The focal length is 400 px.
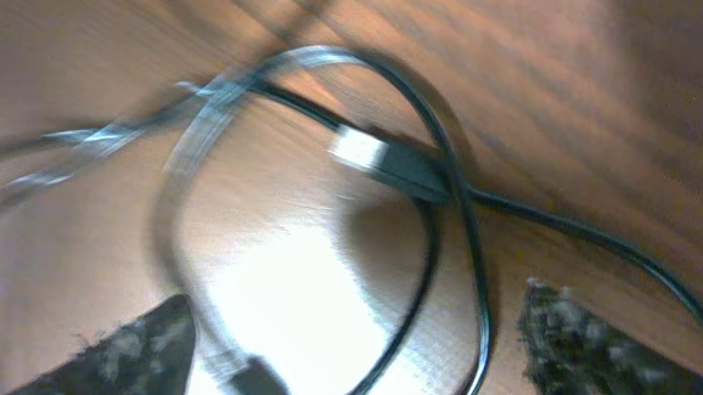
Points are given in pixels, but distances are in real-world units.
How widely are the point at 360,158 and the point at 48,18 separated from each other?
182 mm

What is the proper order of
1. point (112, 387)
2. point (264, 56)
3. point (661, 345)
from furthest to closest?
point (264, 56) → point (661, 345) → point (112, 387)

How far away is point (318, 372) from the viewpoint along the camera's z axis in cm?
15.3

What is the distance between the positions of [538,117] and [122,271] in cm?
18.4

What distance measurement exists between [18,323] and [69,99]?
0.375 ft

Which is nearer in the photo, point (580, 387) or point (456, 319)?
point (580, 387)

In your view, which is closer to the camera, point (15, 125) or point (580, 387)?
point (580, 387)

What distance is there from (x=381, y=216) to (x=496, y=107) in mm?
57

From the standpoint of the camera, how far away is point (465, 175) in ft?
0.463

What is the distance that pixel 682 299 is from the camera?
0.401ft

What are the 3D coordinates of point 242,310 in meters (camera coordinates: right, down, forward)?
(-0.045, 0.046, 0.162)

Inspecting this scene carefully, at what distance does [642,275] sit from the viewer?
0.413 feet

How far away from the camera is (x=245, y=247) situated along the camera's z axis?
16.2 centimetres

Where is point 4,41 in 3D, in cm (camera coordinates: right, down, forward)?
(-18.2, -8.1, 20.2)

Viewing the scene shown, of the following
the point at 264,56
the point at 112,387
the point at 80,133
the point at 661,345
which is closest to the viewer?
the point at 112,387

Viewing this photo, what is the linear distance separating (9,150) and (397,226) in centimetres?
20.3

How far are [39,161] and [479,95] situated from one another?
209 mm

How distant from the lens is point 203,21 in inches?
6.75

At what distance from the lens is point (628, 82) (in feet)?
0.422

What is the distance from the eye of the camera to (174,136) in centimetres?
17.3

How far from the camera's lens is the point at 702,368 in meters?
0.121

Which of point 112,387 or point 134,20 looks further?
point 134,20

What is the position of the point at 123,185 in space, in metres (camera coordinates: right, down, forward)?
(-0.105, -0.006, 0.179)
